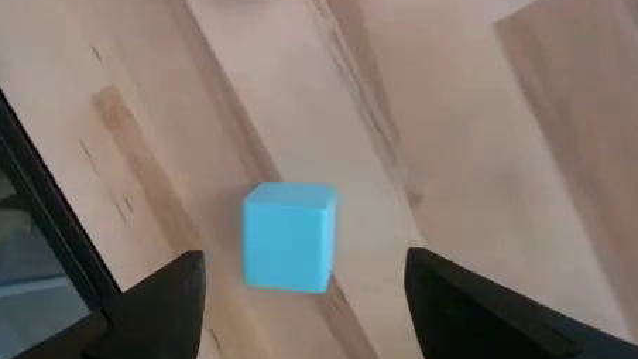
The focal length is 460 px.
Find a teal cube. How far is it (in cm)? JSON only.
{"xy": [288, 233], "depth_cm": 15.1}
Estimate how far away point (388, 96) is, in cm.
16.2
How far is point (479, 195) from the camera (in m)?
0.163
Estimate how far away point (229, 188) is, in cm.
18.5
